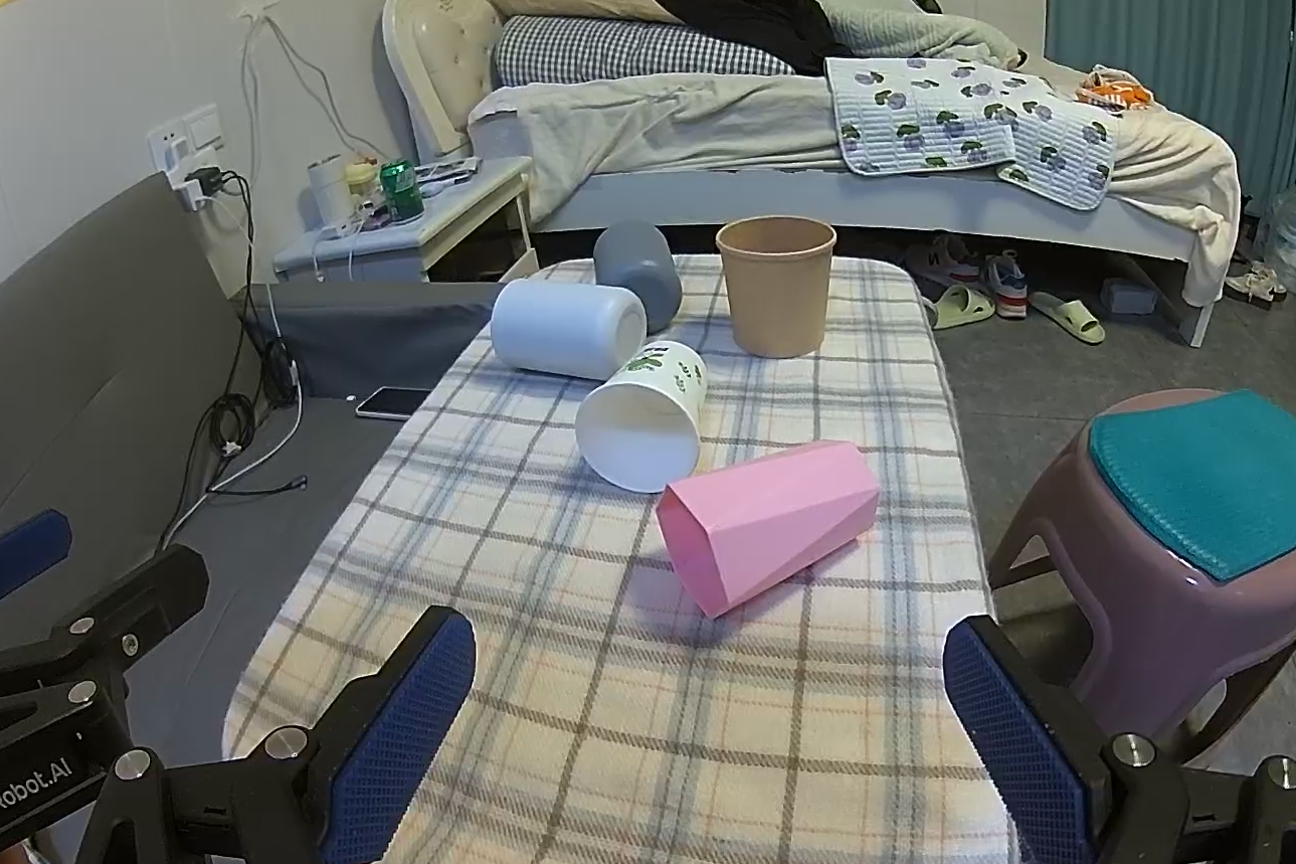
Q: Which side of the image centre has room free of the teal cushion located at [1228, 481], right or left?
A: left
Q: For a person standing where the camera is and facing the same way, which hand, left or right, is farther from the teal cushion located at [1228, 481]?
A: left
